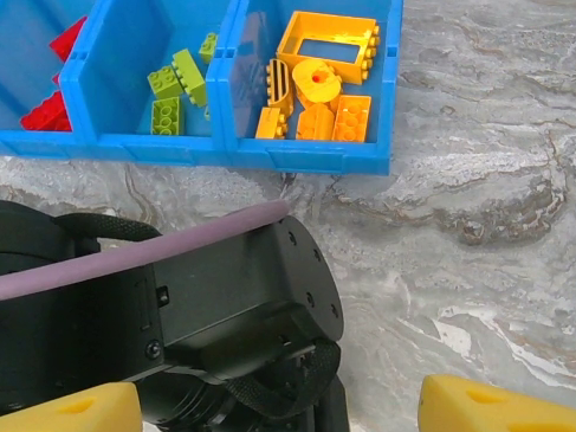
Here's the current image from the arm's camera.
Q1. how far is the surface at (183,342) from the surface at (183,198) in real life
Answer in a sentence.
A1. The distance of the surface at (183,198) from the surface at (183,342) is about 34.1 cm.

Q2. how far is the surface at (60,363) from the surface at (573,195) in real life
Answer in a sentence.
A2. The distance of the surface at (573,195) from the surface at (60,363) is about 43.4 cm.

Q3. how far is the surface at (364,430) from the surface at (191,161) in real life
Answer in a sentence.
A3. The distance of the surface at (191,161) from the surface at (364,430) is about 29.4 cm.

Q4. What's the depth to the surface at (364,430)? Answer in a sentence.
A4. Looking through the camera, the surface at (364,430) is about 36.1 cm away.

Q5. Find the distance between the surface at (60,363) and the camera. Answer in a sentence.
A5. The camera is separated from the surface at (60,363) by 14.6 cm.

